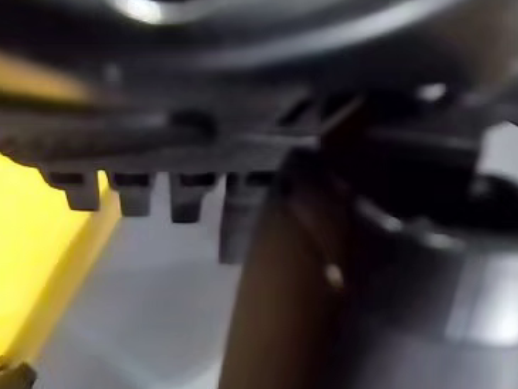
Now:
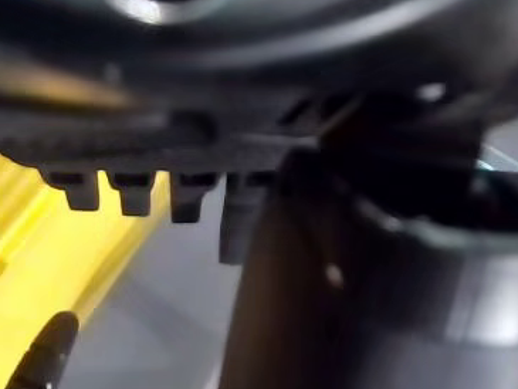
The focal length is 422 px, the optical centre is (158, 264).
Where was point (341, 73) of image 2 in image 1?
on the gripper
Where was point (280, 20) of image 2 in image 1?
on the gripper
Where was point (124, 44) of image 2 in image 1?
on the gripper
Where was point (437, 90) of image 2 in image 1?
on the gripper
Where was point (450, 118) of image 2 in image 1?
on the gripper
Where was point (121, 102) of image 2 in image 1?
on the gripper
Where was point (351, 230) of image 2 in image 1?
on the gripper
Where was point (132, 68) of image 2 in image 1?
on the gripper
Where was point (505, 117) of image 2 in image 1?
on the gripper
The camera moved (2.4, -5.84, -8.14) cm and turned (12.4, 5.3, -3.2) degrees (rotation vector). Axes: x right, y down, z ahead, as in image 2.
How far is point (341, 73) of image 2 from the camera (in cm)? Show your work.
In image 1: it moves with the camera, so can't triangulate
Depth ≈ 4.6 cm
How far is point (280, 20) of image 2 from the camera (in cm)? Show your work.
In image 1: it moves with the camera, so can't triangulate
Depth ≈ 4.2 cm
